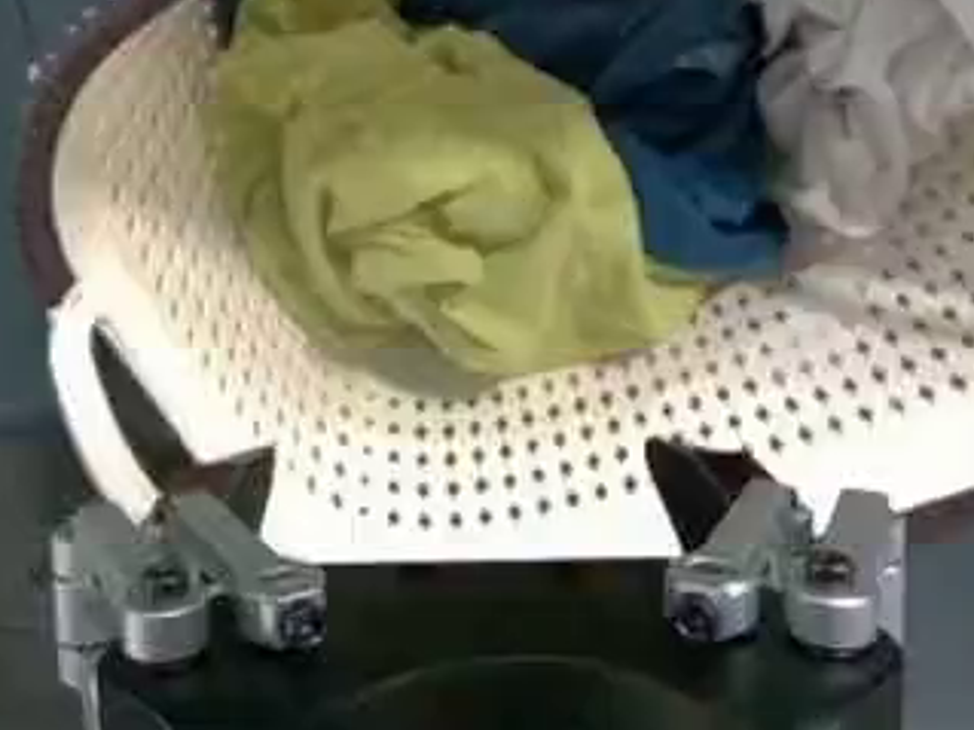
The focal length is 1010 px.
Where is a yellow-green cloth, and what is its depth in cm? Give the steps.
Location: (419, 178)
Edge pixels: (260, 274), (567, 85)
Apparent size = √((567 - 260)² + (274 - 85)²) = 361 px
True size ≈ 16.4 cm
Depth = focal length × true size / apparent size = 1010 × 16.4 / 361 = 45.9 cm
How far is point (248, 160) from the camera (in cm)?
45.6
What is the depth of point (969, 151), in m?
0.462
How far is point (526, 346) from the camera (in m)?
0.452
